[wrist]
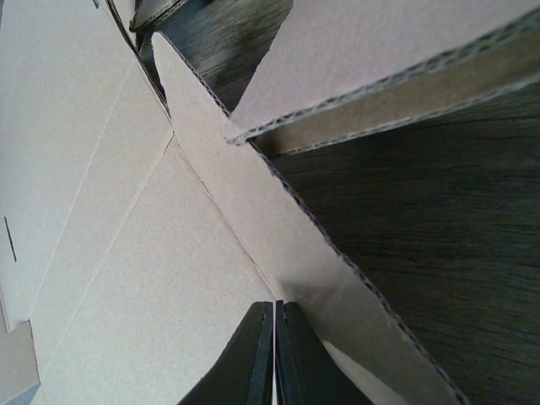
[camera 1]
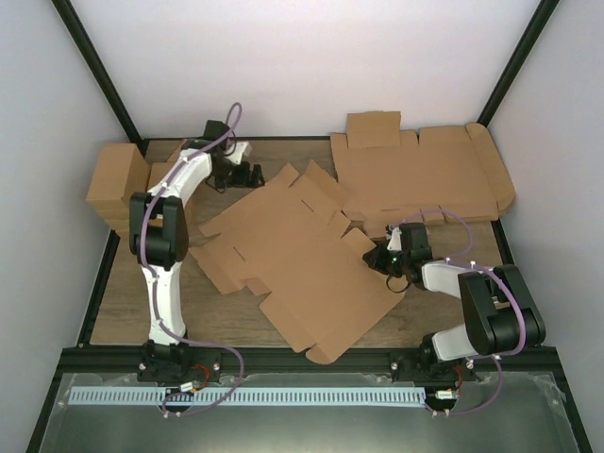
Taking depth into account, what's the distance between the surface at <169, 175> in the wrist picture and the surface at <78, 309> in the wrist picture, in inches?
Around 5.4 inches
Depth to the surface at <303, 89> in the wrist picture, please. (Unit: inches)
Around 2.4 inches
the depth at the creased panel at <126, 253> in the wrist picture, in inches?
Around 6.7 inches
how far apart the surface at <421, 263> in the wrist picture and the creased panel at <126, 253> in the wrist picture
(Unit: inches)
Around 5.7 inches
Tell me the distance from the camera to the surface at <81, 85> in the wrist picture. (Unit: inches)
Around 8.1 inches
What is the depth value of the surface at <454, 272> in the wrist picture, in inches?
Around 3.1 inches
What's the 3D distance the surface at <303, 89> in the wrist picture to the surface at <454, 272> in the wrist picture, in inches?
Around 2.2 inches
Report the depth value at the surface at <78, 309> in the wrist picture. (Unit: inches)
Around 8.5 inches
